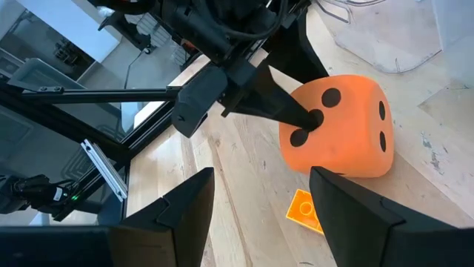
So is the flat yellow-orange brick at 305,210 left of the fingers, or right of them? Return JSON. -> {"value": "right"}
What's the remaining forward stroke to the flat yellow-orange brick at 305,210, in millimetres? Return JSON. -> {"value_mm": 101}
